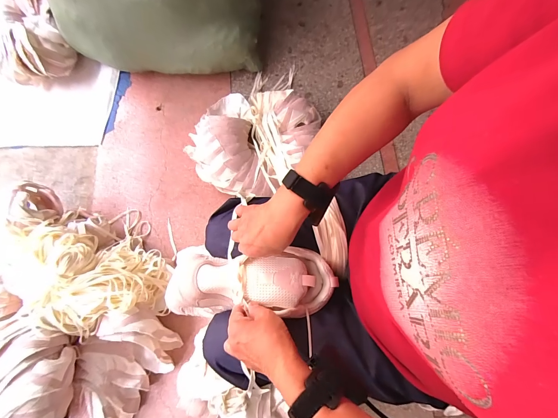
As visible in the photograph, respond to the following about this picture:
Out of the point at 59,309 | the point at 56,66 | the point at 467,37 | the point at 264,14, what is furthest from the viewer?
the point at 264,14

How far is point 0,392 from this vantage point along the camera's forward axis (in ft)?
1.83

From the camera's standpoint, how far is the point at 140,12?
0.85m

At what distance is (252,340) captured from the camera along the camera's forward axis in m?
0.31

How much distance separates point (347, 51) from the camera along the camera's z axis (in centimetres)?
112.6

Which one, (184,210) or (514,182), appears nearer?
(514,182)

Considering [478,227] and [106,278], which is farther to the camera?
[106,278]

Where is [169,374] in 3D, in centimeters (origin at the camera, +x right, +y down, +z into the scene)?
(-32.2, 48.8, 78.9)

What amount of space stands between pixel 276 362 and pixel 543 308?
23.6 centimetres

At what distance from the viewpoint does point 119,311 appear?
68.5 cm

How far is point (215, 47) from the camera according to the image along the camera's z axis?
35.32 inches

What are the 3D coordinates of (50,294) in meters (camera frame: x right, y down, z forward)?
(-0.561, 0.210, 0.660)

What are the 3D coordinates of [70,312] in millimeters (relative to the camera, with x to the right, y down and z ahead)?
(-512, 256, 660)

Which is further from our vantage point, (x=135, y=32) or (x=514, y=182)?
(x=135, y=32)

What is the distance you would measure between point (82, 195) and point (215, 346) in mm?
866

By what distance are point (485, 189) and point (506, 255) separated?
0.121 feet

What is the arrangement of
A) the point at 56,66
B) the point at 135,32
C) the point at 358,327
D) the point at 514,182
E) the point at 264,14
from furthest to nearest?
the point at 264,14 > the point at 56,66 > the point at 135,32 > the point at 358,327 > the point at 514,182

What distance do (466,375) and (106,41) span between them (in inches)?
47.16

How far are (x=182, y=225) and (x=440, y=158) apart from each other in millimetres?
859

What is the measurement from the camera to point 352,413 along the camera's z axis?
0.25 m

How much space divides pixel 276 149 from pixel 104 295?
627 mm

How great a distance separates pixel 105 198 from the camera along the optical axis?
0.95 metres

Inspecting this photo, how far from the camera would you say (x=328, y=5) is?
123.3cm
